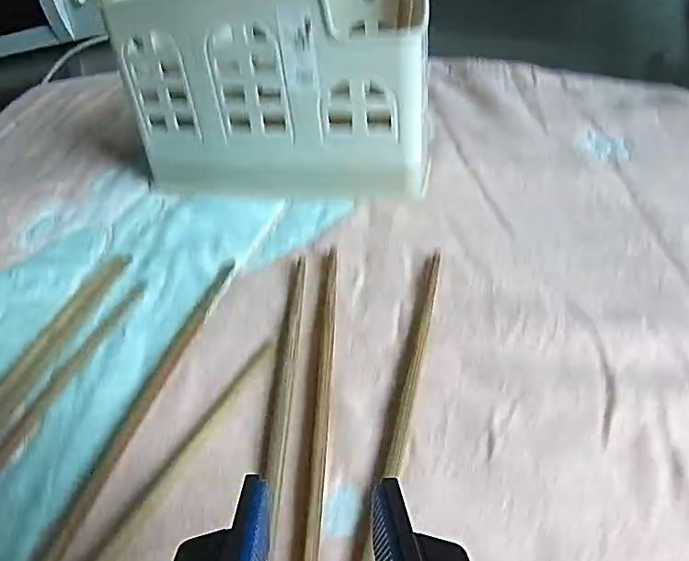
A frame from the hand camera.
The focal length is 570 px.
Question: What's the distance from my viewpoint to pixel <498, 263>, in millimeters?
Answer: 300

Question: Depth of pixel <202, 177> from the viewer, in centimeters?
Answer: 37.0

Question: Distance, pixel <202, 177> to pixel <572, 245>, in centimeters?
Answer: 23.8

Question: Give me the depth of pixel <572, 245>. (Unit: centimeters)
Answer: 30.8

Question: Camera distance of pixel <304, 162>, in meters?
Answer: 0.344

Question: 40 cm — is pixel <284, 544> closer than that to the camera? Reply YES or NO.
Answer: YES

